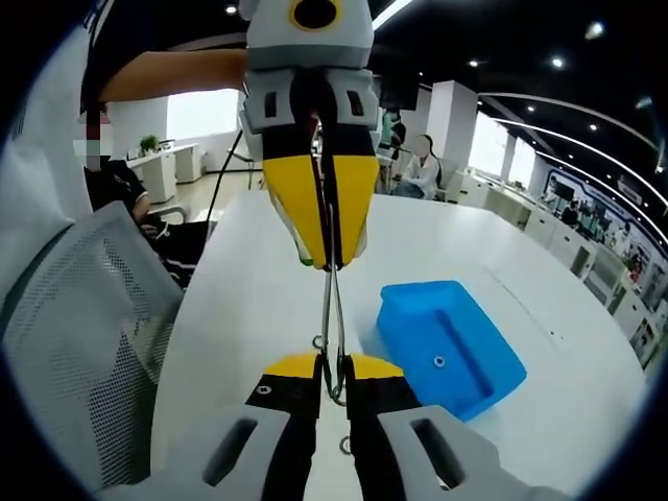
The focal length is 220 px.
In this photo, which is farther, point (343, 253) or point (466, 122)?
point (466, 122)

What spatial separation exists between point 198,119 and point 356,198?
4814 mm

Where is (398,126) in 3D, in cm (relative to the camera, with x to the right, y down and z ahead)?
(77.0, -158.4, 231.9)

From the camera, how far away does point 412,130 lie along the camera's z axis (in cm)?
393.7

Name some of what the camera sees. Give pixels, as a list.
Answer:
- mesh chair [95, 346]

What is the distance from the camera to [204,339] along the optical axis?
201 mm

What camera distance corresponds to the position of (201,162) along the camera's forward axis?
3.57m

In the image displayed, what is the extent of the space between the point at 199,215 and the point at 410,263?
97.13 inches

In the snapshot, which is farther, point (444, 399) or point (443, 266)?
point (443, 266)

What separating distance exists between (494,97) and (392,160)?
3589 millimetres

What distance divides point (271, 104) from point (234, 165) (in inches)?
175.87

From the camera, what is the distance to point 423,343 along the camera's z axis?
9.25 inches

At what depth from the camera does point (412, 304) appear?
0.26 metres

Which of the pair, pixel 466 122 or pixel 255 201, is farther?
pixel 466 122

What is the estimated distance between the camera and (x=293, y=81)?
0.10 meters

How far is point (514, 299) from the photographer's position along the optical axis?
328 mm

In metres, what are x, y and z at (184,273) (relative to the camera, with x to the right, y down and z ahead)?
(-0.487, 0.060, 0.590)

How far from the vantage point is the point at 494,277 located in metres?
0.39
